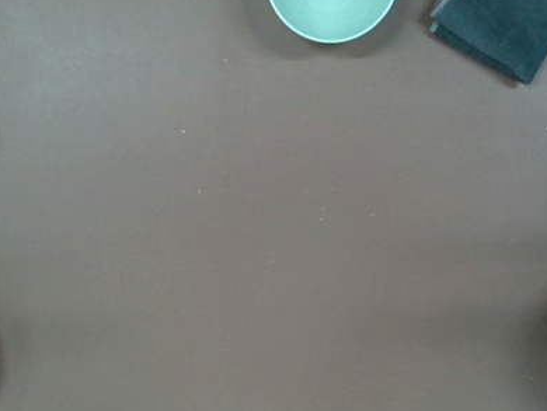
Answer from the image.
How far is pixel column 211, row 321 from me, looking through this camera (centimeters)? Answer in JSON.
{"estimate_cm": 60.7}

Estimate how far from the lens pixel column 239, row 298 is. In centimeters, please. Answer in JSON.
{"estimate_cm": 60.1}

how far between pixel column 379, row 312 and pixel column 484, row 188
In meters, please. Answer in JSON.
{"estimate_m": 0.174}

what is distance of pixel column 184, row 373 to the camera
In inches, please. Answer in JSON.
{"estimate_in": 24.4}

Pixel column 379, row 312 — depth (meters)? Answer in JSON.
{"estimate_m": 0.594}

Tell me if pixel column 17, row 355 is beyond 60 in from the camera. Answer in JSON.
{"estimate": false}

